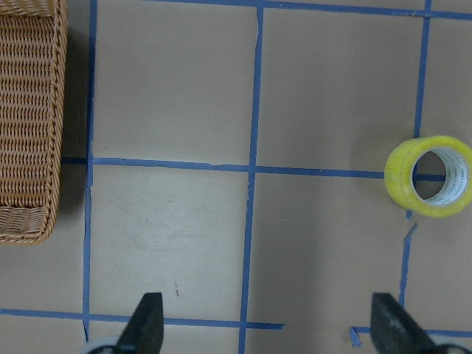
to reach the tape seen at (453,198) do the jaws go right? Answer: Yes.
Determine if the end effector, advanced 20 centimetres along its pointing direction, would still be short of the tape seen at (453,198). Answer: Yes.
